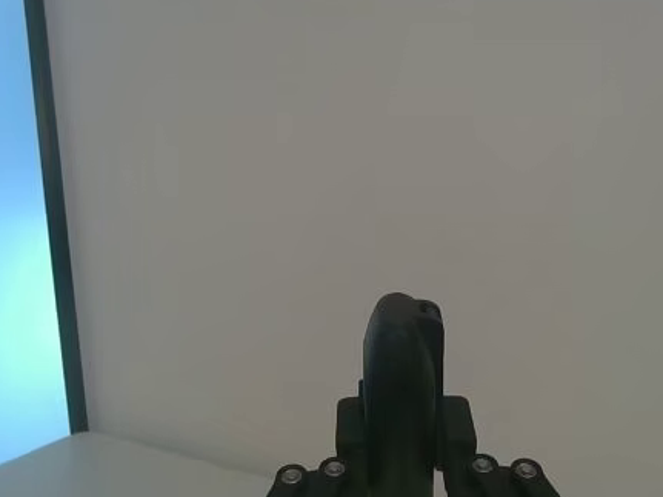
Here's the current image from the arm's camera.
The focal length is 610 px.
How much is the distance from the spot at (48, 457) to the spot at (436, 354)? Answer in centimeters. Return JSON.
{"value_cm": 73.1}

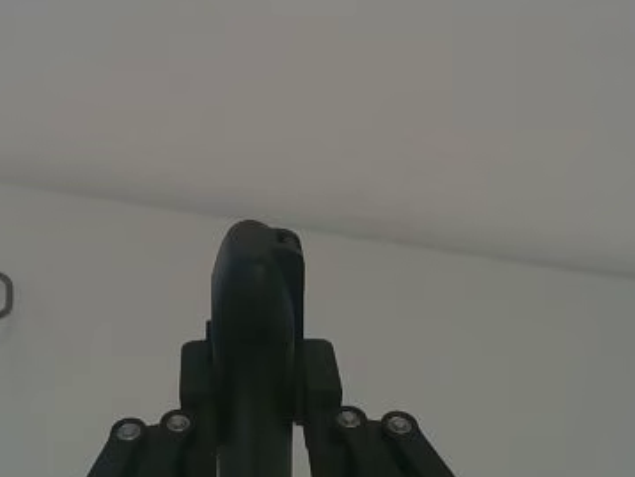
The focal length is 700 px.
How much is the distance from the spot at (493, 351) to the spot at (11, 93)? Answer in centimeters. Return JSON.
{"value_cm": 45.7}

